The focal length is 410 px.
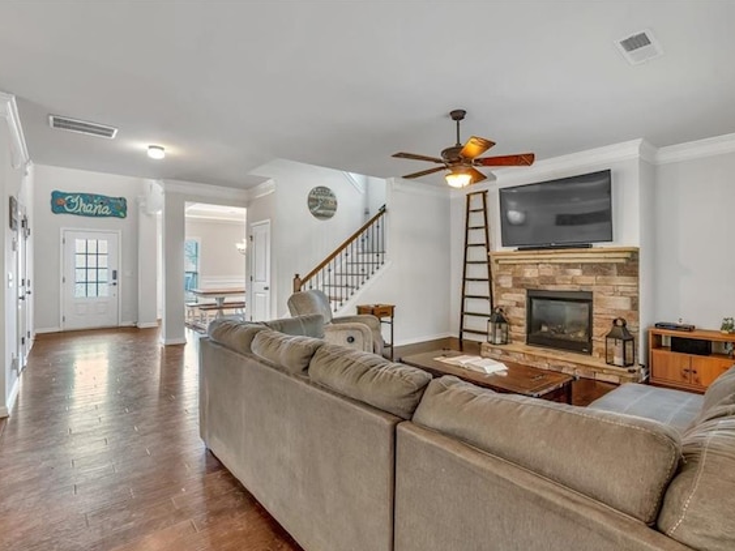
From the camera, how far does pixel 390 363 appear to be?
156 centimetres

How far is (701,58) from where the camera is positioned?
262cm

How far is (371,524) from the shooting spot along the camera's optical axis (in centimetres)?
135

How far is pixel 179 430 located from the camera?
10.5 feet

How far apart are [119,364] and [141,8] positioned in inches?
173

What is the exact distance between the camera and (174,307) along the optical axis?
6.65m

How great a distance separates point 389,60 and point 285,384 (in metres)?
2.17

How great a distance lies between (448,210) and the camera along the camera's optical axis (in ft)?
23.3

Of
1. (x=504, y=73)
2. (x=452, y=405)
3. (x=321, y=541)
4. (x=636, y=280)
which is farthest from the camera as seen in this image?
(x=636, y=280)

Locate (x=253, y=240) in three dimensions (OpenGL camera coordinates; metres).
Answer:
(-2.03, 0.62, -7.44)

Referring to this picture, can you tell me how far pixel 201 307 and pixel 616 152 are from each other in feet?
26.1

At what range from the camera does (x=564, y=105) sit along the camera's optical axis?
3408 mm

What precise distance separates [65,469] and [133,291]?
6755mm

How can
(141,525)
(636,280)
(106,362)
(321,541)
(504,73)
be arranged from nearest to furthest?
1. (321,541)
2. (141,525)
3. (504,73)
4. (636,280)
5. (106,362)

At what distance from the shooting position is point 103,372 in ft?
16.0

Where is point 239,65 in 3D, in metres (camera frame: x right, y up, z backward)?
(-0.87, 1.44, -2.85)

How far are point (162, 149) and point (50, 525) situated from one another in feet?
12.9

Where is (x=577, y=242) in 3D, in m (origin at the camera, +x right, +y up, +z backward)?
(2.49, 0.39, -4.72)

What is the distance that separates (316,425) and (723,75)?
3.66m

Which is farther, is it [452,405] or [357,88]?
[357,88]

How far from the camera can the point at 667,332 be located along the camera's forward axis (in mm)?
4233

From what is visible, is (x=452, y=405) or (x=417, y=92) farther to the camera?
(x=417, y=92)

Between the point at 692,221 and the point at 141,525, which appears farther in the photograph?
the point at 692,221
